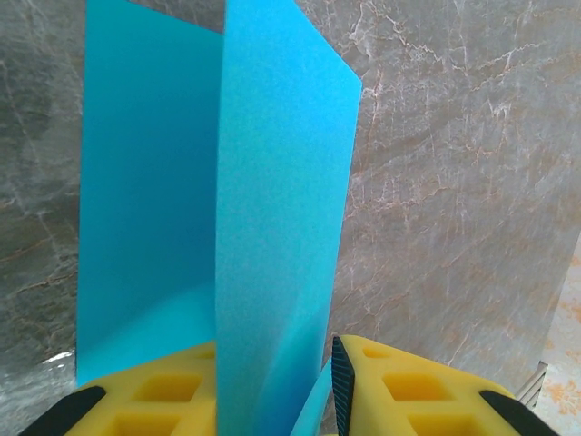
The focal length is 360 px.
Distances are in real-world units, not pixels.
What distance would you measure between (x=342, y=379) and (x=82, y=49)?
9.5 centimetres

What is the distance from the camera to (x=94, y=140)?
85mm

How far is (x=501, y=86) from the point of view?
0.215 metres

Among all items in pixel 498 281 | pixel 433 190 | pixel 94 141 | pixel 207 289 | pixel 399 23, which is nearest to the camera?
pixel 94 141

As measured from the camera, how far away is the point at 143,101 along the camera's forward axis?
89mm

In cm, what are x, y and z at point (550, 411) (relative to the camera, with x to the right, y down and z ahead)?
(42.9, 31.3, 57.5)

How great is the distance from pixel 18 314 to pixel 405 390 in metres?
0.089

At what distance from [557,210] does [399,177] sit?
12.04 inches

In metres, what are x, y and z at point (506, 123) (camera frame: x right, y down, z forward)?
(0.144, -0.063, 0.232)

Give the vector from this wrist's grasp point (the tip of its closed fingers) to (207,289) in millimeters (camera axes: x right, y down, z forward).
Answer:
(-26, -13, 18)

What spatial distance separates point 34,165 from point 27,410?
63 millimetres

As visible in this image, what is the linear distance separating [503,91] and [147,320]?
23.5cm

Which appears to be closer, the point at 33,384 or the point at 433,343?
the point at 33,384

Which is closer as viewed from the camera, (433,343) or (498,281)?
(433,343)

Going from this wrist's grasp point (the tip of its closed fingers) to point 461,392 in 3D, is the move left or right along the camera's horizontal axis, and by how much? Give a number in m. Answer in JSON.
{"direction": "right", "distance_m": 0.029}

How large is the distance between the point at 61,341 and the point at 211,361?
0.047 m

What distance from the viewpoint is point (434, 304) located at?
0.233m

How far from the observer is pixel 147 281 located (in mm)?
101

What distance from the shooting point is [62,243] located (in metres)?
0.086

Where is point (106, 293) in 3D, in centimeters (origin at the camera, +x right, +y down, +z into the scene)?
(-4.8, 2.0, 9.5)

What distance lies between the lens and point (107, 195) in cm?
8.9

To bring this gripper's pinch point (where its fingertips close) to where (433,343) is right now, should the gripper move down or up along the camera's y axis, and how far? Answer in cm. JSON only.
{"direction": "down", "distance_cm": 5.3}

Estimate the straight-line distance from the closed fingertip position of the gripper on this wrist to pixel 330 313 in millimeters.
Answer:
73

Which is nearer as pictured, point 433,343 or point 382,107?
point 382,107

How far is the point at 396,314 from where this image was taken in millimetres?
203

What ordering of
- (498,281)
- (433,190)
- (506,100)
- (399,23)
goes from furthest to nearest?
(498,281), (506,100), (433,190), (399,23)

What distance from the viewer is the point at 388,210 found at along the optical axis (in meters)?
0.171
